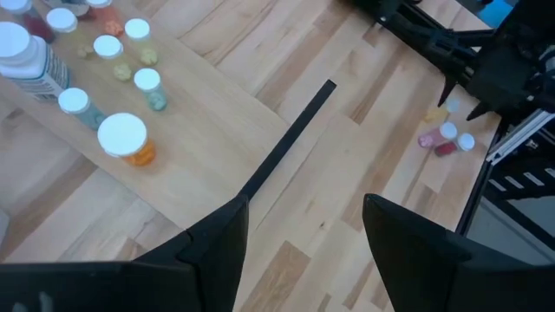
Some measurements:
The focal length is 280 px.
Trimming the image from the top edge downward, which of the medicine bottle at column 31, row 66 or the wide white cap at column 122, row 130 stays visible longer?
the wide white cap
Which side of the wide white cap at column 122, row 130 do I nudge, right or left, so it ends up closer to the middle of the image?
left
If the photo is flipped horizontally, on which side of the medicine bottle at column 31, row 66 would the wide white cap at column 122, row 130 appear: left or right?
left
Measuring distance in pixels from the image's bottom edge, which of the wide white cap at column 122, row 130 or the medicine bottle at column 31, row 66 is farther?
the medicine bottle
